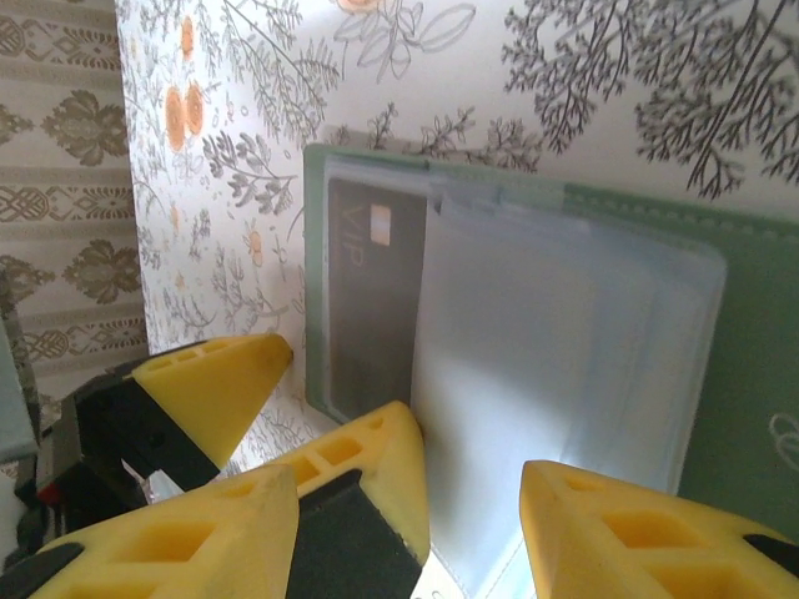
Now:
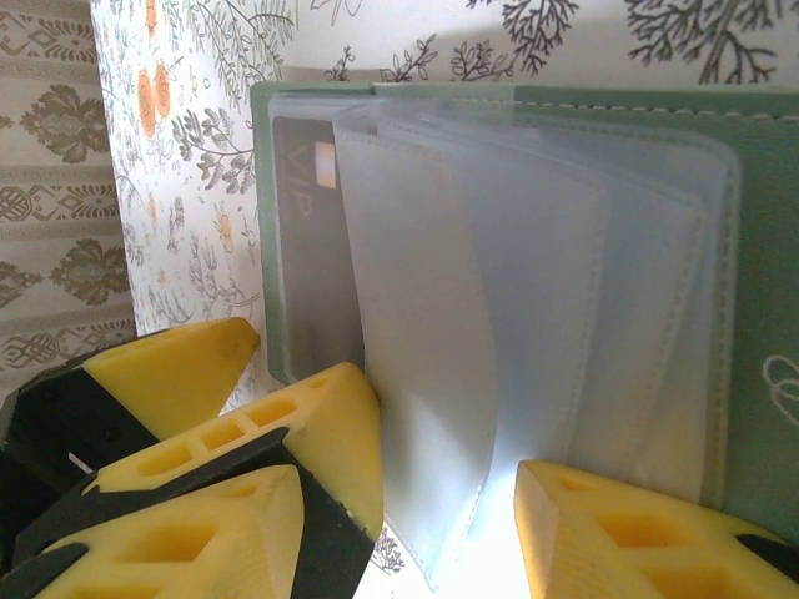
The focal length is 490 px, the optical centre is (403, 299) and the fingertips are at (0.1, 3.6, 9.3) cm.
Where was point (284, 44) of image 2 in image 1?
[328, 90]
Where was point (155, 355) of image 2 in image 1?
[197, 368]
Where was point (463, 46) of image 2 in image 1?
[499, 121]
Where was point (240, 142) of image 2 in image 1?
[276, 169]
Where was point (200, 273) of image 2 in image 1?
[224, 282]
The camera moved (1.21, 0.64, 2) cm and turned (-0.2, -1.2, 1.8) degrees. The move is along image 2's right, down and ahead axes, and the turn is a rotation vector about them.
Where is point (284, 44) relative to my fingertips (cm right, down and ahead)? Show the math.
In image 1: (328, 90)
Lens distortion: small
With the camera's turn undone = (328, 90) rotated by (0.2, 1.2, -1.8) degrees = (332, 91)
Shift in x = 332 - 284 = 48 px
Pixels from centre = 332 - 403 = -71 px
Depth = (focal length * move right - pixels from centre * move ahead) / shift = (490 * 1.21 - (-71) * 2) / 48 = (592.9 - (-142)) / 48 = 734.9 / 48 = 15.3 cm
Right of the camera ≈ -3.8 cm
Down from the camera ≈ -8.1 cm
From the fingertips = (right, down, depth) - fingertips = (-3.8, -8.1, 15.3) - (0.1, 3.6, 9.3) = (-3.9, -11.7, 6.0) cm
Between the fingers? no
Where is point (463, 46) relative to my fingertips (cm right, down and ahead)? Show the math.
In image 1: (499, 121)
Lens distortion: small
With the camera's turn undone = (499, 121) rotated by (0.2, 1.2, -1.8) degrees = (504, 115)
Shift in y = 115 - 46 = 69 px
Pixels from centre = 115 - 299 = -184 px
Depth = (focal length * move down - pixels from centre * move ahead) / shift = (490 * 0.64 - (-184) * 2) / 69 = (313.6 - (-368)) / 69 = 681.6 / 69 = 9.9 cm
Right of the camera = (x - centre x) * depth / focal length = (463 - 403) * 9.9 / 490 = 1.2 cm
Down from the camera = (y - centre y) * depth / focal length = (46 - 299) * 9.9 / 490 = -5.1 cm
From the fingertips = (right, down, depth) - fingertips = (1.2, -5.1, 9.9) - (0.1, 3.6, 9.3) = (1.1, -8.7, 0.6) cm
Between the fingers? no
